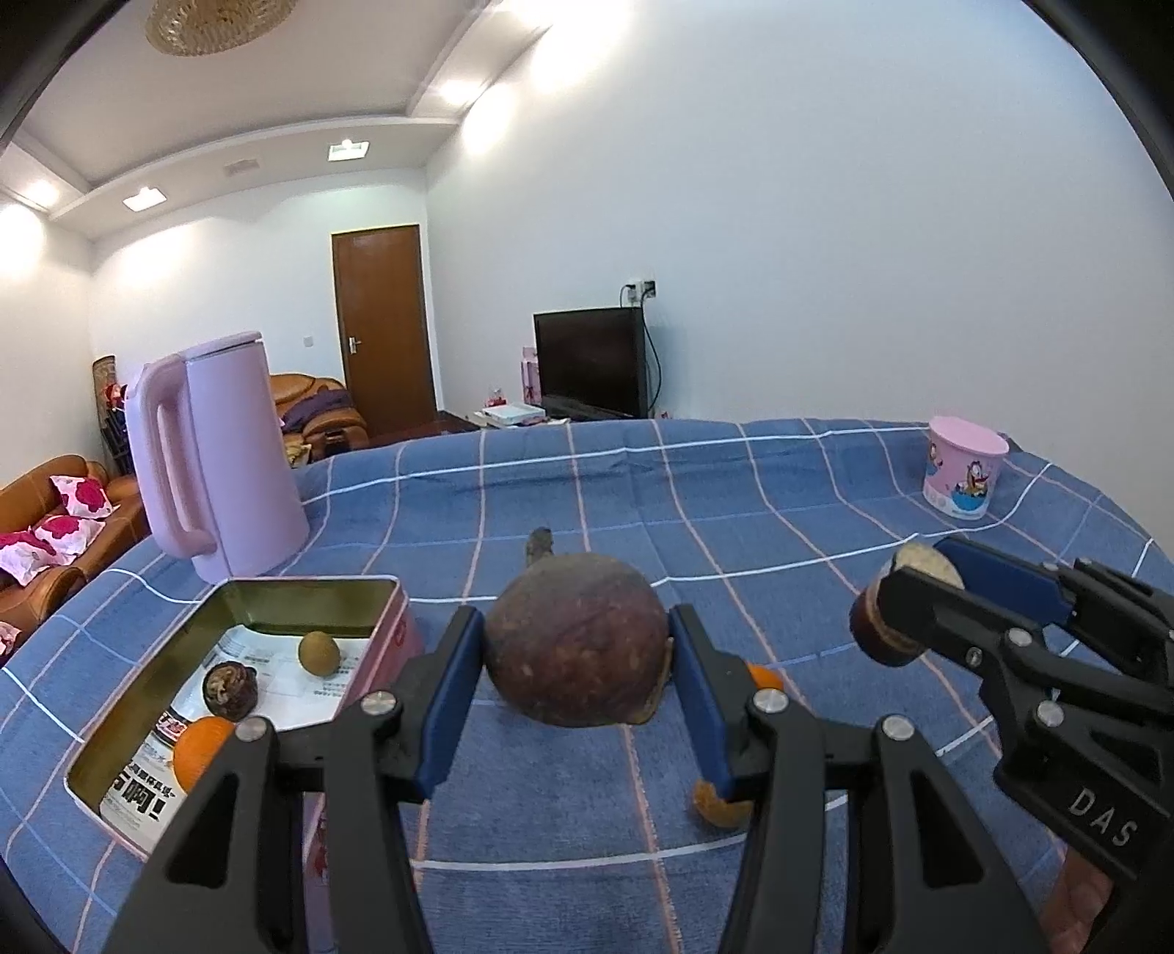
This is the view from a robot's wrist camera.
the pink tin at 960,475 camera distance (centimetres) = 33
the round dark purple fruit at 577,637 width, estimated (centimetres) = 5
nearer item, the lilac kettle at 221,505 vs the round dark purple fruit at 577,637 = round dark purple fruit
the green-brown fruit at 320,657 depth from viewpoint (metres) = 0.21
